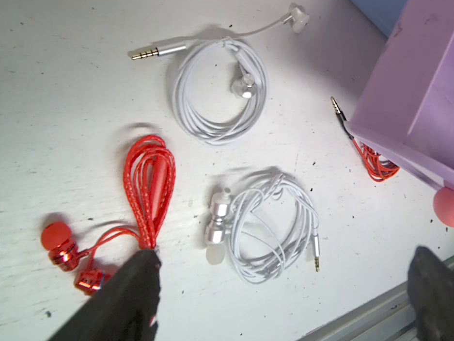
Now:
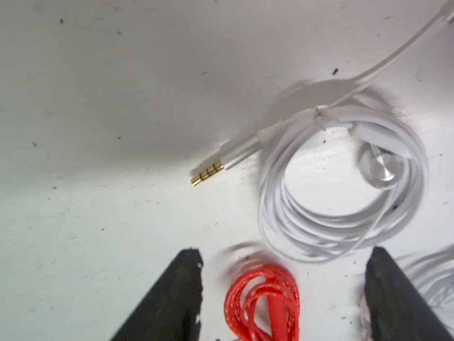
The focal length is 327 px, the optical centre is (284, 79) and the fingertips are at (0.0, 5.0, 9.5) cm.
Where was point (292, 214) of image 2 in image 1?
[187, 107]
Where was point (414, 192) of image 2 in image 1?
[257, 116]
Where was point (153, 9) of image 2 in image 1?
out of view
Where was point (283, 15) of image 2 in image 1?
out of view
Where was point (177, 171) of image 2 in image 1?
[121, 49]
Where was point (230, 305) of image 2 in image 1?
[128, 164]
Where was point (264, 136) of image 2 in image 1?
[187, 44]
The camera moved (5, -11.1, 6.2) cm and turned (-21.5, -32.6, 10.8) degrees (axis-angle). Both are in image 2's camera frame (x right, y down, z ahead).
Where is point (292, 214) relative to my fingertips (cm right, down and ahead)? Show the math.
Match in image 1: (187, 107)
Lens distortion: small
Without the rotation = (187, 107) rotated by (21.5, 32.6, -10.8) degrees = (374, -21)
Shift in y = -21 - 214 = -235 px
Pixels from centre = -21 - 79 = -100 px
Depth = (focal length · move down - pixels from centre · move ahead) / shift = (327 · (-11.1) - (-100) · 6.2) / (-235) = (-3629.7 - (-620)) / (-235) = -3009.7 / (-235) = 12.8 cm
Right of the camera ≈ 0.3 cm
Down from the camera ≈ 5.0 cm
Offset = (right, down, depth) - fingertips = (0.3, 5.0, 12.8) - (0.0, 5.0, 9.5) = (0.3, 0.0, 3.3) cm
Between the fingers? no
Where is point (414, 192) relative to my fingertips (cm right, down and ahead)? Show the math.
Match in image 1: (257, 116)
Lens distortion: small
Without the rotation = (257, 116) rotated by (21.5, 32.6, -10.8) degrees = (456, -30)
Shift in y = -30 - 192 = -222 px
Pixels from centre = -30 - 79 = -109 px
Depth = (focal length · move down - pixels from centre · move ahead) / shift = (327 · (-11.1) - (-109) · 6.2) / (-222) = (-3629.7 - (-675.8)) / (-222) = -2953.9 / (-222) = 13.3 cm
Right of the camera ≈ 5.3 cm
Down from the camera ≈ 4.3 cm
Offset = (right, down, depth) - fingertips = (5.3, 4.3, 13.3) - (0.0, 5.0, 9.5) = (5.3, -0.7, 3.8) cm
Between the fingers? no
